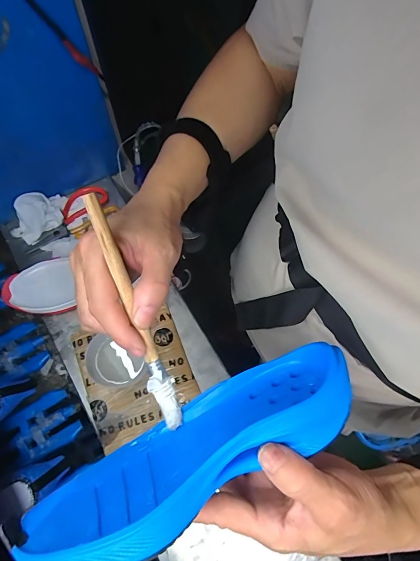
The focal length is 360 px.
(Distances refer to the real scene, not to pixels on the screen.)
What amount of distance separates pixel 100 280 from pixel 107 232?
0.03m

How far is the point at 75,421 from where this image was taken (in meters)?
0.63

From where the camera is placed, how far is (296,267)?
31.7 cm

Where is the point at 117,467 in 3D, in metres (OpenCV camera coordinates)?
(-0.070, 0.140, 0.265)

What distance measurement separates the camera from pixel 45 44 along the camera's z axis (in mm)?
500

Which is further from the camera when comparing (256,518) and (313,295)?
(313,295)

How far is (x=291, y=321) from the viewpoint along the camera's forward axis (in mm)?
317

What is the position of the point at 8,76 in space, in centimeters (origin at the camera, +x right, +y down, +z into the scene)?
(-28.2, -28.5, 50.9)

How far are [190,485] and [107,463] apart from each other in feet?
0.29

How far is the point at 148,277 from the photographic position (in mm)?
249

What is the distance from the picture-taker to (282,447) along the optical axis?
0.23 metres

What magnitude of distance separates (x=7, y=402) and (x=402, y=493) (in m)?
0.56

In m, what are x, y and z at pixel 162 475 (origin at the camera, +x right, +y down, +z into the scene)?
(-0.032, 0.133, 0.241)

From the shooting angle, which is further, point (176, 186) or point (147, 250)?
point (176, 186)

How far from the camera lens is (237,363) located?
1.03 metres

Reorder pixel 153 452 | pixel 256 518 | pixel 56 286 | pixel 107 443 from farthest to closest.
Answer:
pixel 56 286 > pixel 107 443 > pixel 153 452 > pixel 256 518

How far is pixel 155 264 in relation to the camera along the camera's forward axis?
0.26m

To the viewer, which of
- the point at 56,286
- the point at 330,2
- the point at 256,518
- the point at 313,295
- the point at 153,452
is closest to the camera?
the point at 330,2

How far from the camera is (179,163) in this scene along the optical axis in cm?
31.6

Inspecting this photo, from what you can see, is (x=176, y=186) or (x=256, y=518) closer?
(x=256, y=518)

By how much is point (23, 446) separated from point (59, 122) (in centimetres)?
56.8

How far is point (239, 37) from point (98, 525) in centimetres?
42.5

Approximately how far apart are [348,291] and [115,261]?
6.63 inches
